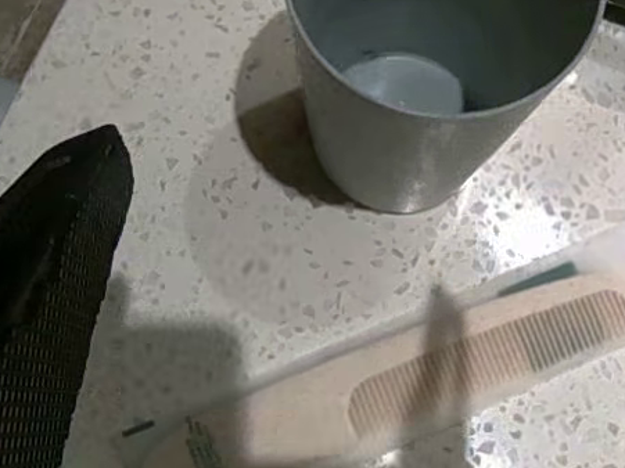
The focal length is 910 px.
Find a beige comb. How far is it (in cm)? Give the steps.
Position in the image: (395, 388)
Endpoints: (368, 345), (404, 438)
Apparent size = sqrt((404 - 368)**2 + (438 - 345)**2) = 100 px
True size ~ 3.2 cm
Distance from the camera = focal length * true size / apparent size = 910 * 3.2 / 100 = 29.1 cm
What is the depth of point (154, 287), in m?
0.296
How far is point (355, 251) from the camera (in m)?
0.304
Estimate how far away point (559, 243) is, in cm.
31.0
